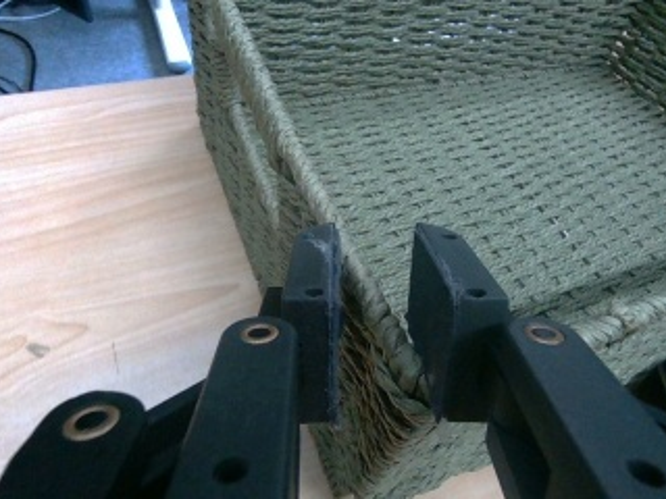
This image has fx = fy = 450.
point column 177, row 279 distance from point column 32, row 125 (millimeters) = 159
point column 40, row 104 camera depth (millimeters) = 301
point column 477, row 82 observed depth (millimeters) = 369
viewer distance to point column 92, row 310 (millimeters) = 216
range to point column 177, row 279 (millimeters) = 232
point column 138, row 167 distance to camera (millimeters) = 277
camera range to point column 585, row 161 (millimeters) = 325
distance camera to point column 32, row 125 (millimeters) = 288
